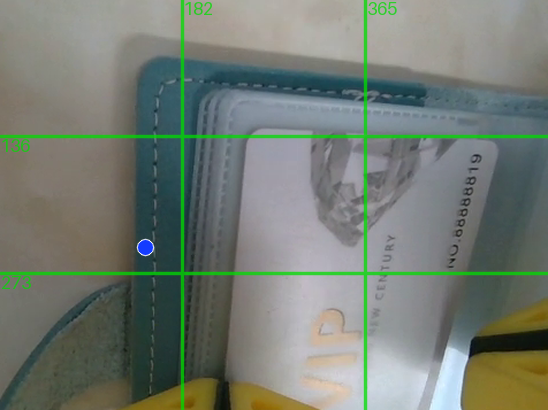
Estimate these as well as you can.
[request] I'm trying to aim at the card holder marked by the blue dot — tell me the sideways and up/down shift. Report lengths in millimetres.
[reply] left by 14 millimeters and up by 35 millimeters
